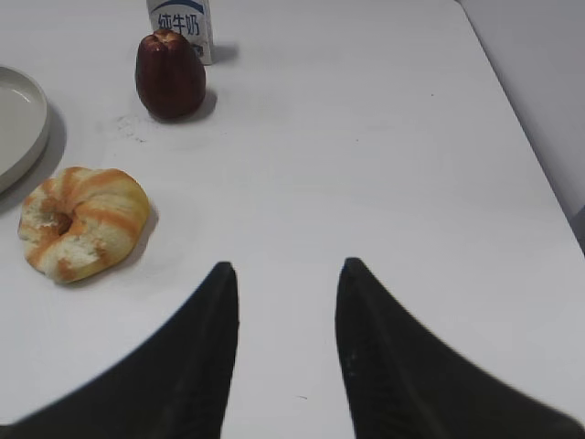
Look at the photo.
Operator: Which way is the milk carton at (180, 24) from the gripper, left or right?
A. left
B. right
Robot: A
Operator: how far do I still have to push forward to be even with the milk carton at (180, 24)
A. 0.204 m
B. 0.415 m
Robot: B
